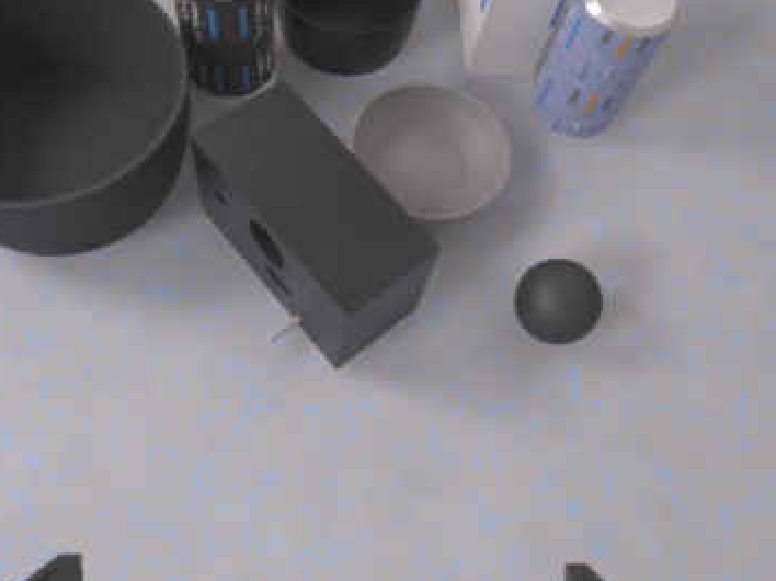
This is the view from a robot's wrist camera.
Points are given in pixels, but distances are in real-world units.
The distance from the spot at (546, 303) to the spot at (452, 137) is 163 millimetres.
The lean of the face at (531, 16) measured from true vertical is 0 deg.
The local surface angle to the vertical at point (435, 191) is 89 deg.
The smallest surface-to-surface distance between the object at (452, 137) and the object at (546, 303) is 53 millimetres.
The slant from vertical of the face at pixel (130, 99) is 90 deg.
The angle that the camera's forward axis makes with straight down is 25 deg.
